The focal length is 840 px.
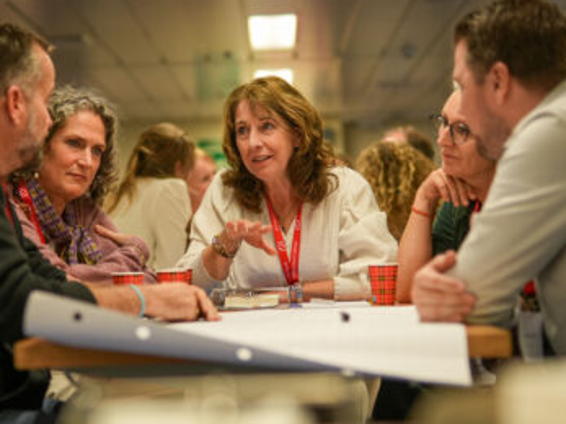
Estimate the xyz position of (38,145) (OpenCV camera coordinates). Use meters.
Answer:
(-0.61, -0.17, 2.07)

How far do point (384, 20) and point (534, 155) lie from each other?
643 centimetres

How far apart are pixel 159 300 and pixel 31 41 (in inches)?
28.8

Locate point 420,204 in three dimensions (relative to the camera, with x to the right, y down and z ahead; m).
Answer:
(0.42, -0.02, 2.62)

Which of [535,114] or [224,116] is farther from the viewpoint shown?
[224,116]

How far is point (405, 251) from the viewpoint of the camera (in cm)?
260

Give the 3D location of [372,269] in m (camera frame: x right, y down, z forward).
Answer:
(0.25, 0.16, 2.36)

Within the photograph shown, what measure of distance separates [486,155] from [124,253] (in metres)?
1.49

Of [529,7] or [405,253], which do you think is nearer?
[529,7]

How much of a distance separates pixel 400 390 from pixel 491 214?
1132mm

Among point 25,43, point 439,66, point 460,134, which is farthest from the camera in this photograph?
point 439,66

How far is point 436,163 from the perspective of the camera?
14.8ft

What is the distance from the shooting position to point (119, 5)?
6967 millimetres

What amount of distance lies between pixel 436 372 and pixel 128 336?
1.61 ft

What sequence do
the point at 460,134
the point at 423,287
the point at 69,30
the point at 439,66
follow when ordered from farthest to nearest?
the point at 439,66, the point at 69,30, the point at 460,134, the point at 423,287

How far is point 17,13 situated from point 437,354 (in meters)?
6.37

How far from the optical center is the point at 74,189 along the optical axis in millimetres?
3051

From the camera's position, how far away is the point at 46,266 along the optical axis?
2272mm

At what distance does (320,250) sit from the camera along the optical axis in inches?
113

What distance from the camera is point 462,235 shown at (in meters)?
2.61

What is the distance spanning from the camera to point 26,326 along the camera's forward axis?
1.27 metres

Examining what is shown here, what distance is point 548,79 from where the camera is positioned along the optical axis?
1.92 metres

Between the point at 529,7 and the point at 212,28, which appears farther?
the point at 212,28
